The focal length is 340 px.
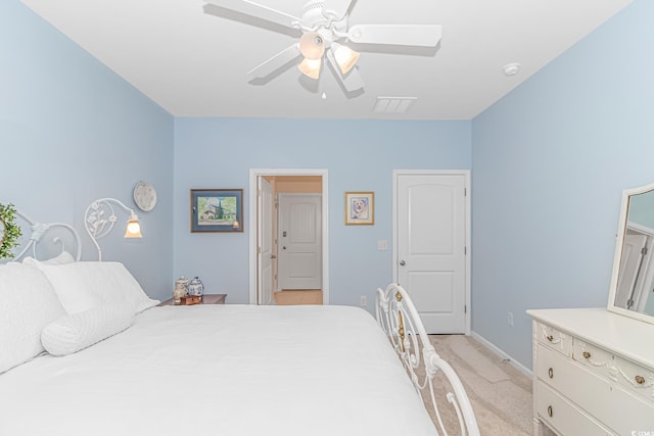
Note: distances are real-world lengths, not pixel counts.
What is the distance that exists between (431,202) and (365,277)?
1191 mm

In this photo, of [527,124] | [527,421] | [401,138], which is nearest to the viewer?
[527,421]

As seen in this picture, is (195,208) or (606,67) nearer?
(606,67)

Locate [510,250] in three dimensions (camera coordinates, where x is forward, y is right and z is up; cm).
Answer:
(320, 173, -31)

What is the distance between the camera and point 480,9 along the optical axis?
1959 millimetres

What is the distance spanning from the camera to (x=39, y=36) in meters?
2.03

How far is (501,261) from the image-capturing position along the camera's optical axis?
132 inches

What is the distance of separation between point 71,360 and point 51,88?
1733mm

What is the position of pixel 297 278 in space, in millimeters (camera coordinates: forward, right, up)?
(6801, -585, -1212)

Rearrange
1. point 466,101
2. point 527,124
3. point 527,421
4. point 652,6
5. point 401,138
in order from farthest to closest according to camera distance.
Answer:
1. point 401,138
2. point 466,101
3. point 527,124
4. point 527,421
5. point 652,6

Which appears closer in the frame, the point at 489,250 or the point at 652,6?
the point at 652,6

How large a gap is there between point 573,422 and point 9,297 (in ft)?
8.37

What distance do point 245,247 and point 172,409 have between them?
9.85 feet

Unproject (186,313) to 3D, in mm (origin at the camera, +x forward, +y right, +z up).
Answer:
(2139, -888, -607)

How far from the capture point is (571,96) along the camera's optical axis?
94.0 inches

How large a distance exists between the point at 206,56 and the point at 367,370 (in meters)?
2.40

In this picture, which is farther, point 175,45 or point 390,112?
point 390,112

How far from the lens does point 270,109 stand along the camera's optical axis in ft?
11.9

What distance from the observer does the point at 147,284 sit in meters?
3.30

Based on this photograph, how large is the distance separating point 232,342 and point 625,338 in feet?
5.83

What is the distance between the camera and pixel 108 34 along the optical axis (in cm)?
222

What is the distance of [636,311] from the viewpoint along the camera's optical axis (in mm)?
1765

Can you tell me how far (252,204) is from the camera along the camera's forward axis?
3947 millimetres
